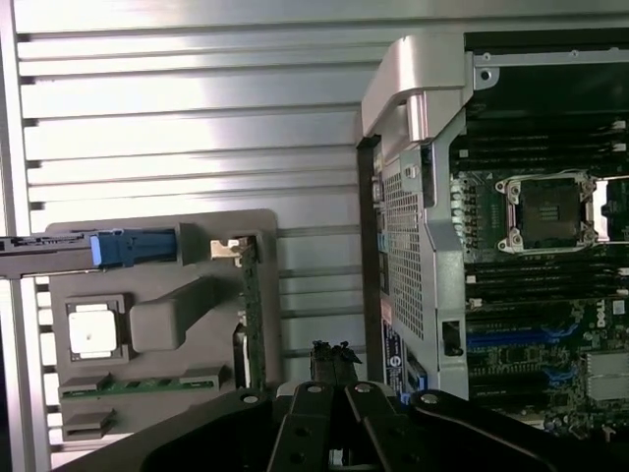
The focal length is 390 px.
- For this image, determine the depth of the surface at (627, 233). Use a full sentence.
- The image puts the surface at (627, 233) at a depth of 36.9 centimeters.
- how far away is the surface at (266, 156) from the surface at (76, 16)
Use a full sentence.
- The vector from the surface at (76, 16) to the surface at (266, 156) has a length of 22.7 centimeters.
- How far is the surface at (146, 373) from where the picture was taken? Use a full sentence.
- From the lens, the surface at (146, 373) is about 36.9 centimeters away.
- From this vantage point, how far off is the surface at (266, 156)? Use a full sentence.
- Relative to the camera, the surface at (266, 156) sits at a depth of 37.5 centimeters.
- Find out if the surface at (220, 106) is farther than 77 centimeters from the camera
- nope
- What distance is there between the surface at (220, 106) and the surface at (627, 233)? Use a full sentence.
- The actual distance between the surface at (220, 106) and the surface at (627, 233) is close to 41.1 centimeters.
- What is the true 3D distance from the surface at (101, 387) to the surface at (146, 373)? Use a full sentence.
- The segment joining the surface at (101, 387) and the surface at (146, 373) has a length of 3.9 centimeters.
